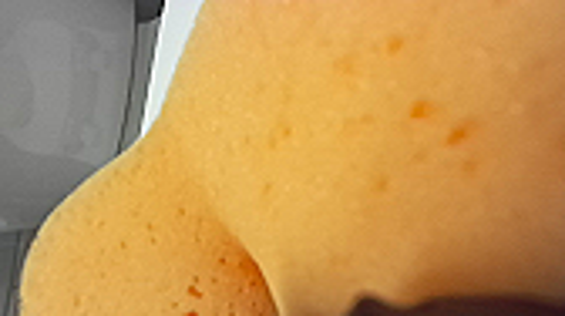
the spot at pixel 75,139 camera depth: 335 millimetres.
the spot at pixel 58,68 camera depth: 318 millimetres.
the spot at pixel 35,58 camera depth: 305 millimetres.
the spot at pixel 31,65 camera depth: 303 millimetres.
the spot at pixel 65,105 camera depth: 325 millimetres.
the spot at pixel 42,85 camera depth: 311 millimetres.
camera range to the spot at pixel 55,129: 325 millimetres.
